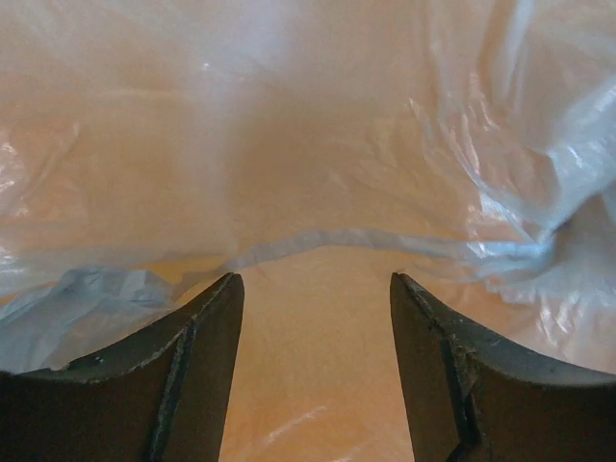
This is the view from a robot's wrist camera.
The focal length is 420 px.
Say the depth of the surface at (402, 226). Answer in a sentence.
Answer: Seen from the camera, the surface at (402, 226) lies at a depth of 0.240 metres.
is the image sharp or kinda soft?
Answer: It's fairly soft, with little fine detail visible.
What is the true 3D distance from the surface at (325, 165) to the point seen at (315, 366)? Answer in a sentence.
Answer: From the surface at (325, 165) to the point seen at (315, 366) it is 0.122 metres.
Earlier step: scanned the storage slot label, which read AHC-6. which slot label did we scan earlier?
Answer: The scanned slot label was AHC-6.
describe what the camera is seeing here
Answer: Two black gripper fingers reach in from the bottom, in front of wrinkled, see-through plastic film over an orange-tan surface.
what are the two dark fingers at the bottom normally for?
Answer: They're used to grip and hold objects.
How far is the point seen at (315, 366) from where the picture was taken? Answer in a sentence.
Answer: The distance from the camera to the point seen at (315, 366) comes out to 0.256 metres.
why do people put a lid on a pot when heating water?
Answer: A lid keeps the heat in, so the water boils faster.
